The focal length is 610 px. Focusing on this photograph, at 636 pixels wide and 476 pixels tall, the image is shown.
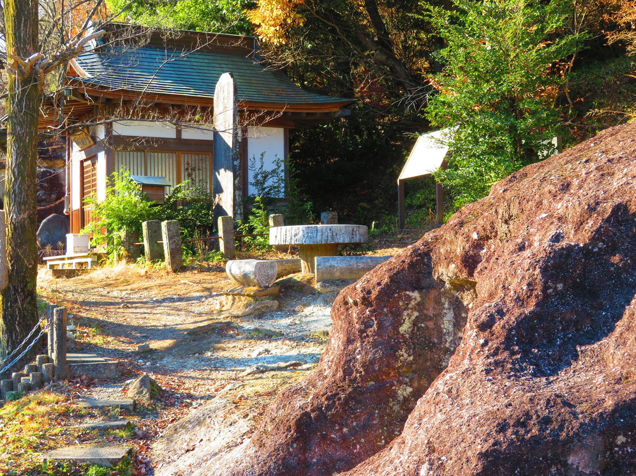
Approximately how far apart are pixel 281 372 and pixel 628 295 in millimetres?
4953

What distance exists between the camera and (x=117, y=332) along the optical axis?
8.81 metres

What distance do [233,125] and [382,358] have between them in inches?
418

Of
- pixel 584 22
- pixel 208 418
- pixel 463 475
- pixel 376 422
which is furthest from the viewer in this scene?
pixel 584 22

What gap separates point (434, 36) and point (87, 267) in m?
12.0

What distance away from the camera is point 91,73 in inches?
585

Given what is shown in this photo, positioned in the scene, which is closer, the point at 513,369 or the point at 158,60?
the point at 513,369

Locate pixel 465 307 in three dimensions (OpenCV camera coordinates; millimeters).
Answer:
(665, 314, 2749)

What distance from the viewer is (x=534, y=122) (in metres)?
8.93

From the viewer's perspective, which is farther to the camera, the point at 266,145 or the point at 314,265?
the point at 266,145

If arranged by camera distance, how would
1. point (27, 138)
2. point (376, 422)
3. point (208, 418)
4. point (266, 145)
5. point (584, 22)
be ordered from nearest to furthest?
point (376, 422) → point (208, 418) → point (27, 138) → point (584, 22) → point (266, 145)

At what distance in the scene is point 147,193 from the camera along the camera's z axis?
13986mm

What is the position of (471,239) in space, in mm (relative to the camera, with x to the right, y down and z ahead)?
(663, 7, 2640)

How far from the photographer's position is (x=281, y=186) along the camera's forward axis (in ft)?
52.4

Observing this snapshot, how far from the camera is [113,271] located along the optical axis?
13099 millimetres

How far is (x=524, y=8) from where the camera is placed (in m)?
9.29

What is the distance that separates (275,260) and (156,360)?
2695 millimetres

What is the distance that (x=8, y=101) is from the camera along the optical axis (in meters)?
7.93

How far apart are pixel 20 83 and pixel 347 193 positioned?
12.9m

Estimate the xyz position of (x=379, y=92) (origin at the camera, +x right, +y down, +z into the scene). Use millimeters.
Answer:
(1926, -4516, 19100)

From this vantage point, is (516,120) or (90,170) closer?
(516,120)

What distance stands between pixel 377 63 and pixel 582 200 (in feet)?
56.7

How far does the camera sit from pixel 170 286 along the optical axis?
1102cm
